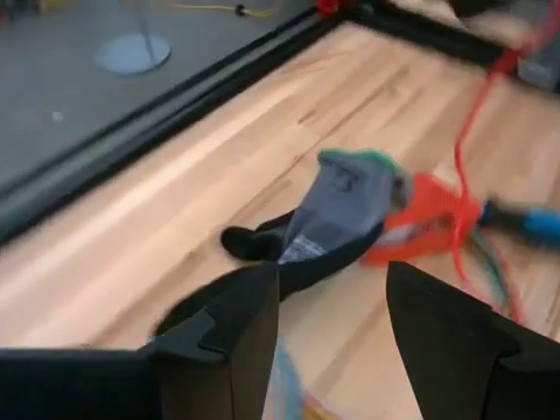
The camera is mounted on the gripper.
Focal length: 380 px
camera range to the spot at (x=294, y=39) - 22.8 inches.
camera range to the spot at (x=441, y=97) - 20.2 inches.
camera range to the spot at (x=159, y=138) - 17.8 inches.
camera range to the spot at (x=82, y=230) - 15.0 inches.
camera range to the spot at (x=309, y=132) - 18.5 inches.
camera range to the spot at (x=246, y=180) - 16.6 inches.
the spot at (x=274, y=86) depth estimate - 20.9 inches.
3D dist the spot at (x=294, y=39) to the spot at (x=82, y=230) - 16.1 inches.
